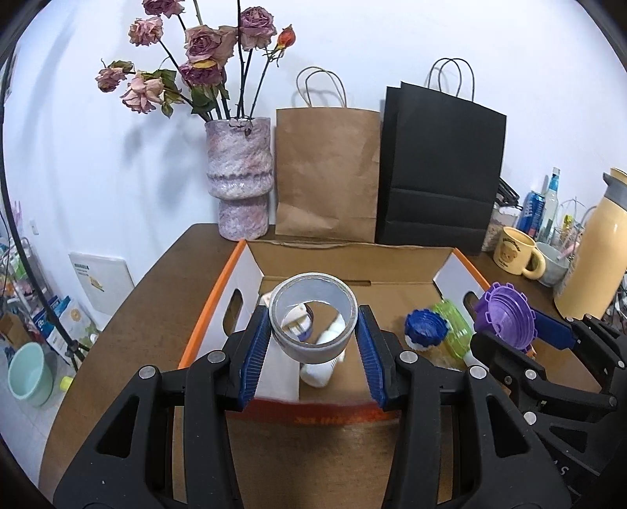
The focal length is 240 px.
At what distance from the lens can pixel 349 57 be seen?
1.232ft

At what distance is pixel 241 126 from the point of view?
34.4cm

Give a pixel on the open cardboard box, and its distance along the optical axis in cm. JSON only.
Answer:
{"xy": [353, 260], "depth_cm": 34.6}

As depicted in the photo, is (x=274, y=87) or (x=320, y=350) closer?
(x=320, y=350)

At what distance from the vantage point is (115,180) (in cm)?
50.4

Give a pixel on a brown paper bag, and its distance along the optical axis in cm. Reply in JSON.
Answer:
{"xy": [327, 172], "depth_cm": 44.2}

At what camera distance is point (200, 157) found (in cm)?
48.8

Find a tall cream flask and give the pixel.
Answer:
[592,255]

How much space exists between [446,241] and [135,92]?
2.032 feet

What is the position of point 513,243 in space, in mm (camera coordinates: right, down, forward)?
(424, -9, 376)

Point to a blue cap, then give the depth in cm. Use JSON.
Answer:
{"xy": [425, 327], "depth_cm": 24.0}

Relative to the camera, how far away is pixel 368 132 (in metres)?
0.409

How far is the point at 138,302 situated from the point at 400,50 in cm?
67.8

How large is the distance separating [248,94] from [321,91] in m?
0.153

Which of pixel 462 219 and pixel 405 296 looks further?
pixel 462 219

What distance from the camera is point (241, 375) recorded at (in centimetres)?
7.0

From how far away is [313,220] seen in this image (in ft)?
1.578

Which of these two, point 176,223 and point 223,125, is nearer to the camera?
point 223,125

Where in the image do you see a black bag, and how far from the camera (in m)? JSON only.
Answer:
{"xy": [439, 168], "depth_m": 0.384}

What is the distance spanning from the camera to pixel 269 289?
0.339m

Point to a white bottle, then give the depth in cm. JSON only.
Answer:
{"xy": [319, 374], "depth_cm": 20.1}

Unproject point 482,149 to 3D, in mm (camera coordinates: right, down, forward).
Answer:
(334, -193, 355)

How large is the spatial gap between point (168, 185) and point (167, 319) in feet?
1.284
